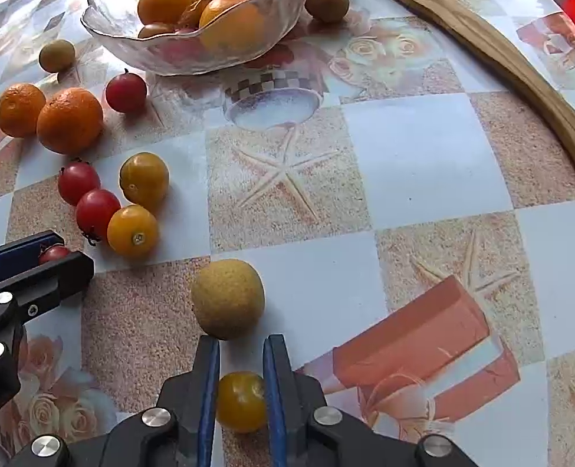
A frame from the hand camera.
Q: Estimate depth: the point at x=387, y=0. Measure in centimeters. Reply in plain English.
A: Along the camera's viewing axis, the point at x=387, y=0 is 18.7 centimeters out.
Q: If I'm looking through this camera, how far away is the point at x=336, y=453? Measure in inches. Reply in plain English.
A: From where the picture was taken, the point at x=336, y=453 is about 2.6 inches away.
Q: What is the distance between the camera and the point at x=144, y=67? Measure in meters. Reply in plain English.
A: Measured from the camera, the point at x=144, y=67 is 0.164 meters away.
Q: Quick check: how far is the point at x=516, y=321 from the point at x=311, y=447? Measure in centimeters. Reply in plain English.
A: A straight line from the point at x=516, y=321 to the point at x=311, y=447 would be 10.1 centimeters long.
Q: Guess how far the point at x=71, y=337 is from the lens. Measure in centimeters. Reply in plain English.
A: The point at x=71, y=337 has a depth from the camera of 14.1 centimeters.
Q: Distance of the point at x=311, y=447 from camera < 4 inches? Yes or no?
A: Yes
